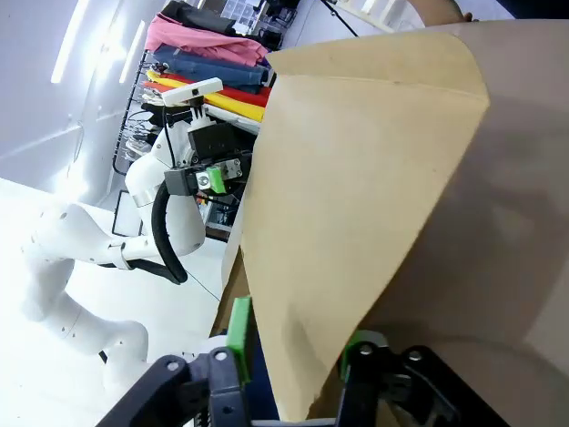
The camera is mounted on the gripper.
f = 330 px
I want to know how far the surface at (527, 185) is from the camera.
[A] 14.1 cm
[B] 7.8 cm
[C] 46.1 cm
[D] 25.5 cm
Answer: [A] 14.1 cm
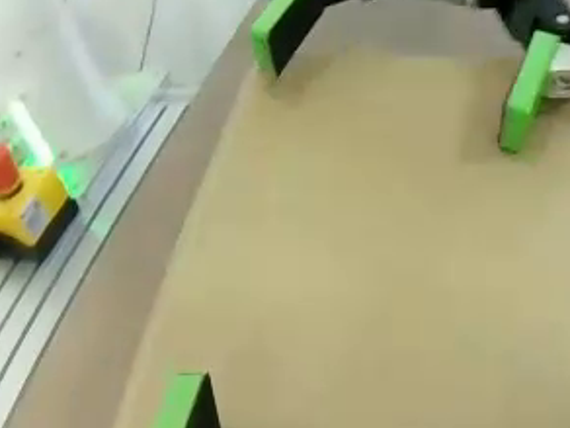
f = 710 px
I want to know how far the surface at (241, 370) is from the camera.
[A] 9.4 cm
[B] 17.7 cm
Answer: [B] 17.7 cm
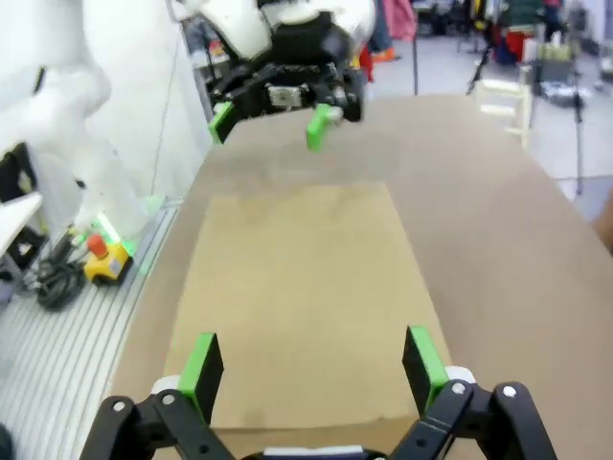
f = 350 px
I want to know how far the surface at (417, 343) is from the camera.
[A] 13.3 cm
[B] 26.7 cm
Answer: [A] 13.3 cm
